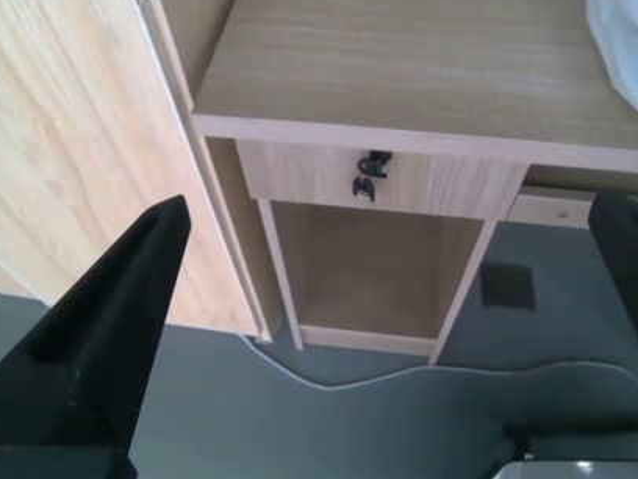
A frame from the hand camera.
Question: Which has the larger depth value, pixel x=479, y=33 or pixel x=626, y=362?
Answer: Pixel x=626, y=362.

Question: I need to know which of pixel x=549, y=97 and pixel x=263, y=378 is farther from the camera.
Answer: Pixel x=263, y=378.

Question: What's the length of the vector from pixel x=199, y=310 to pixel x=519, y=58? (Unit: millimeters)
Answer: 691 millimetres.

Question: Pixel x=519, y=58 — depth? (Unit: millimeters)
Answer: 507 millimetres.

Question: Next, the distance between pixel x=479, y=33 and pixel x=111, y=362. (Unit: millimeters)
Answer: 536 millimetres.

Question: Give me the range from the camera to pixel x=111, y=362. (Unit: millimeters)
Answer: 93 millimetres.

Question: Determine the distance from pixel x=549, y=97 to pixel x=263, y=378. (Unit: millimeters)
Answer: 805 millimetres.

